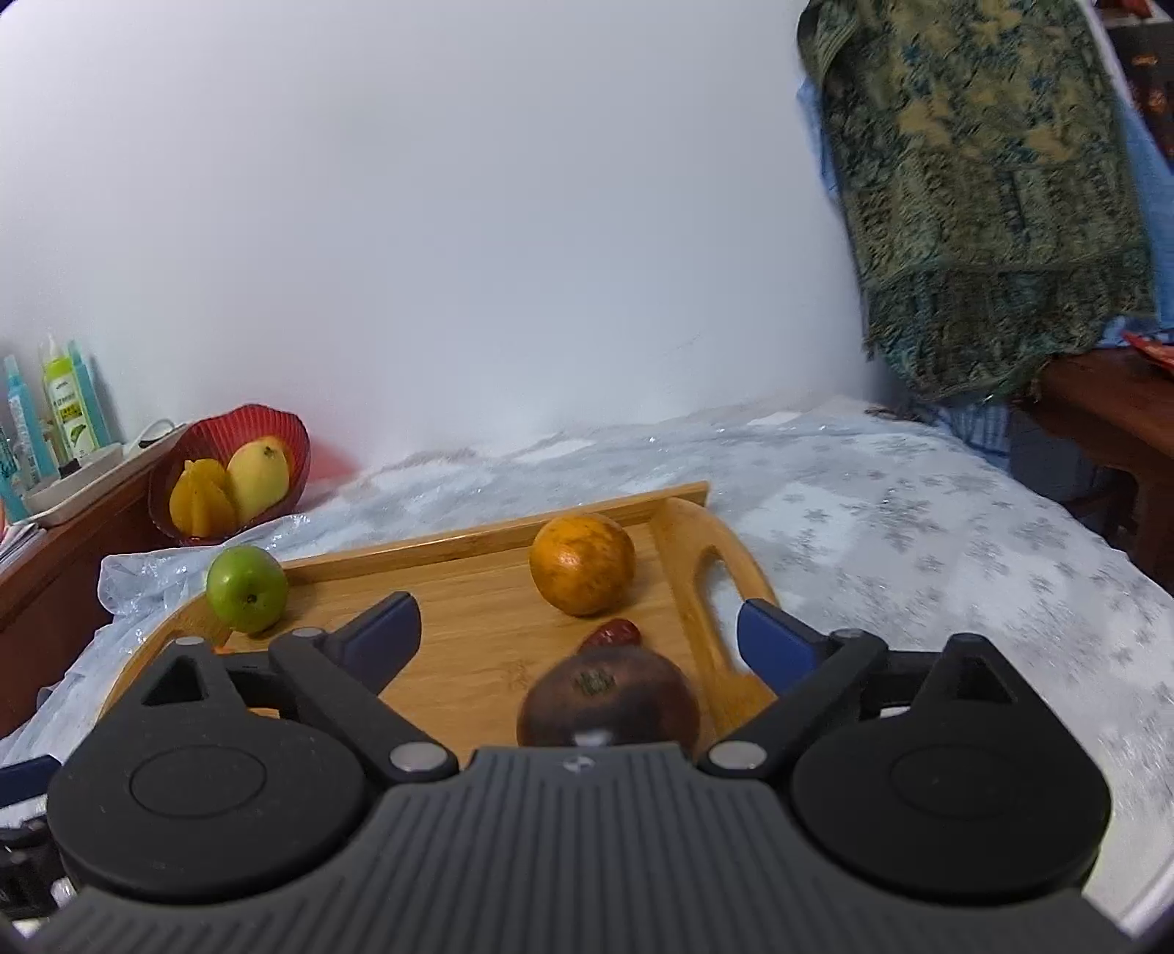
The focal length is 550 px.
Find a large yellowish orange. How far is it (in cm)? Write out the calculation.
Position in the image: (580, 558)
Edge pixels: (530, 570), (635, 559)
Size in pixels = sqrt((635 - 530)^2 + (570 - 559)^2) = 106 px
Actual size: about 5.2 cm
Depth = focal length * actual size / size in pixels = 550 * 5.2 / 106 = 27.0 cm
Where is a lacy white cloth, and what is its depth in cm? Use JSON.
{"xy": [874, 525], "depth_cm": 31.4}
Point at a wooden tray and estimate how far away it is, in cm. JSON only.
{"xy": [491, 634], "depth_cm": 27.9}
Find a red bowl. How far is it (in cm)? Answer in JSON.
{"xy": [221, 435], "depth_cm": 59.7}
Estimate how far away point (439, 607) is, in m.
0.309
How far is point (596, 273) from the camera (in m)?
0.617
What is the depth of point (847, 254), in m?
0.603
